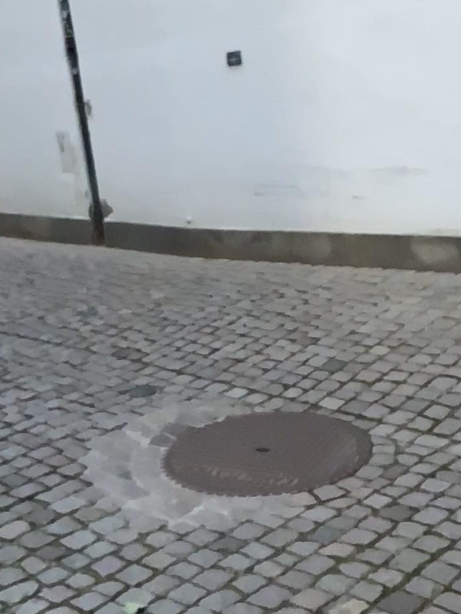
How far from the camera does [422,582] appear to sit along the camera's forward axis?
266 centimetres

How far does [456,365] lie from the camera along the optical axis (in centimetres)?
414

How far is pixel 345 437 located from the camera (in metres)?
3.67

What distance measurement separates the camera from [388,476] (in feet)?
10.9

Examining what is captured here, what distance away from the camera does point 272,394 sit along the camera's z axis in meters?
4.15

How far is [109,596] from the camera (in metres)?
2.76

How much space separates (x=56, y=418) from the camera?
13.4 feet

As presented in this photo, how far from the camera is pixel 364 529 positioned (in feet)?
9.79

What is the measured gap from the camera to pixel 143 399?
13.8ft
